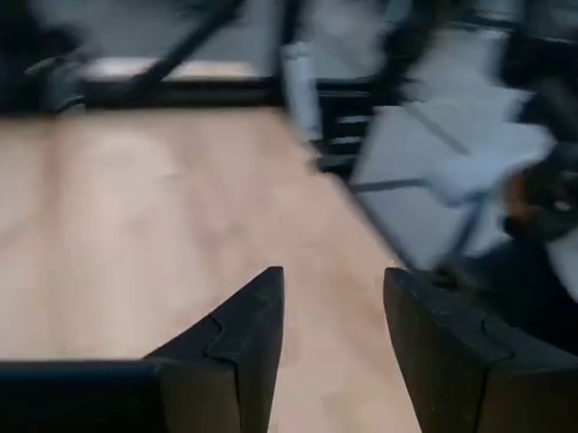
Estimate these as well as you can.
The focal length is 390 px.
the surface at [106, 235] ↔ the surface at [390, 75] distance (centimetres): 58.0
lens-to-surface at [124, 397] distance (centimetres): 3.5
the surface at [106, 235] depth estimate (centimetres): 38.5
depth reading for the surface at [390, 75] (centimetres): 72.9
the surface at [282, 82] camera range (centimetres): 64.1
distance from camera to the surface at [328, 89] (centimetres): 71.1
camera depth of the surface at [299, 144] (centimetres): 58.7
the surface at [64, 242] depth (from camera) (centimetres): 36.8
